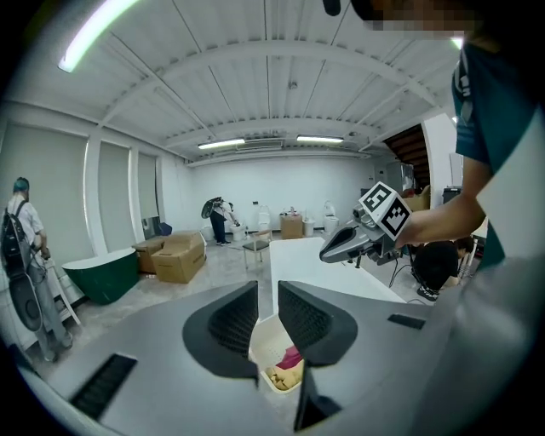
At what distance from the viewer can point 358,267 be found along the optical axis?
3.041 ft

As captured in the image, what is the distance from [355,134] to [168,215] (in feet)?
17.29

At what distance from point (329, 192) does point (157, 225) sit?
18.110 ft

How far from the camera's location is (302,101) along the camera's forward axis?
1919 mm

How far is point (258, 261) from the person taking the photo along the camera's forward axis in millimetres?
2477

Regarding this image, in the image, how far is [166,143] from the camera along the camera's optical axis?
254.7 cm

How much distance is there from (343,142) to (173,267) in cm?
550.2

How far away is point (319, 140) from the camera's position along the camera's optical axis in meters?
2.88

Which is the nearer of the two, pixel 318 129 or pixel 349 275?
pixel 349 275

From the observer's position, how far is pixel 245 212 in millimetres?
4433

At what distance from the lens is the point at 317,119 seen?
2476 mm

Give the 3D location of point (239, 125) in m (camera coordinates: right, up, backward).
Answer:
(-0.707, 2.104, -2.510)

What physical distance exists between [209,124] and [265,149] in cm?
181.5

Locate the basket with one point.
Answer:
(267, 348)

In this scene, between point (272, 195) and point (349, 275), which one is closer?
point (349, 275)

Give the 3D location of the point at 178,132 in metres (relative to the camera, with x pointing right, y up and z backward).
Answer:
(-2.285, 2.127, -2.424)

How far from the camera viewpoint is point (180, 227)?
3.57 meters

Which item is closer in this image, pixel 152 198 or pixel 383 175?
pixel 152 198
